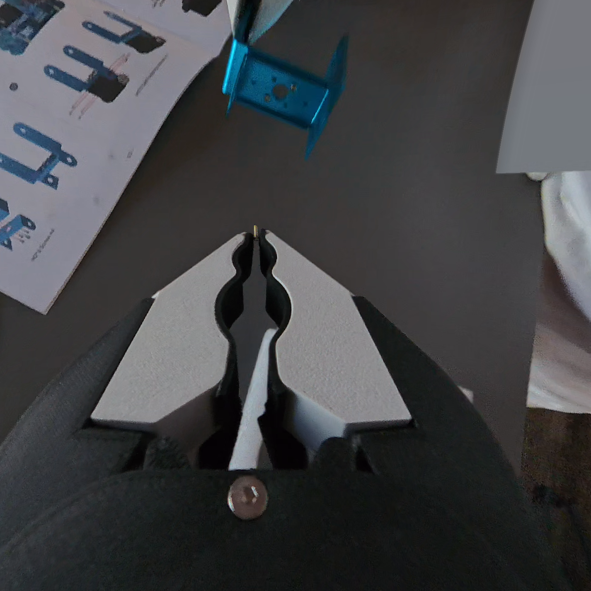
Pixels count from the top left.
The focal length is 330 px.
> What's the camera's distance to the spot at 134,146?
about 19.0 centimeters
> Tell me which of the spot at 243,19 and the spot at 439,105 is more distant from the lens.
the spot at 439,105
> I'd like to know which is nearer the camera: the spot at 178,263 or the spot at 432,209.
the spot at 178,263
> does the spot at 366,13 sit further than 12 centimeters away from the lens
yes
